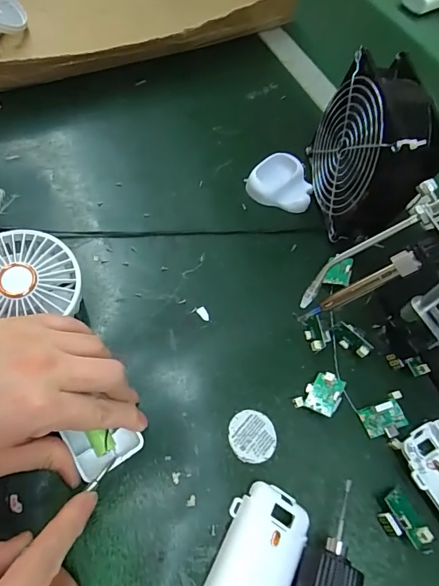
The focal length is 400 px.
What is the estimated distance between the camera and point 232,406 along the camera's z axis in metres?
0.30

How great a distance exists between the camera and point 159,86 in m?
0.46

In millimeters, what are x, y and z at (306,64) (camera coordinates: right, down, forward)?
(104, -282, 496)

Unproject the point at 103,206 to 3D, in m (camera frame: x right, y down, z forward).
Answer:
(-0.111, -0.082, 0.366)

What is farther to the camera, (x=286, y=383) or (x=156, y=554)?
(x=286, y=383)

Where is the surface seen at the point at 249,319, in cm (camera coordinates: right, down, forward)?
(2.2, 2.1, 34.2)

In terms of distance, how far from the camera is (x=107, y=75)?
45.0 centimetres

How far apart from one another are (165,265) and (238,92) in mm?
254

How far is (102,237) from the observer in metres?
0.35

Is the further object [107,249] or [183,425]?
[107,249]

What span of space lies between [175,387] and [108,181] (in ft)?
0.68

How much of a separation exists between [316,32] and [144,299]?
760 mm

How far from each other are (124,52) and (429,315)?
1.281 ft

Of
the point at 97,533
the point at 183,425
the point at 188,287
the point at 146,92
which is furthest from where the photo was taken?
the point at 146,92

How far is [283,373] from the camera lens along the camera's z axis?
0.32m

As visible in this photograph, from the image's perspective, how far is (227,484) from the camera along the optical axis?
0.907ft

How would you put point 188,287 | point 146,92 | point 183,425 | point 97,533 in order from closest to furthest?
point 97,533, point 183,425, point 188,287, point 146,92

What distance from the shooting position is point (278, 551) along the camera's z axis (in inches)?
10.07

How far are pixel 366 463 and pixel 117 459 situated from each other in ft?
0.57

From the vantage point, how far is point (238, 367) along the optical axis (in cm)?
31.9

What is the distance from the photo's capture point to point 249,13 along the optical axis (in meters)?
0.47

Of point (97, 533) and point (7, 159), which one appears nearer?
point (97, 533)

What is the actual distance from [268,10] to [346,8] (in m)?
0.33
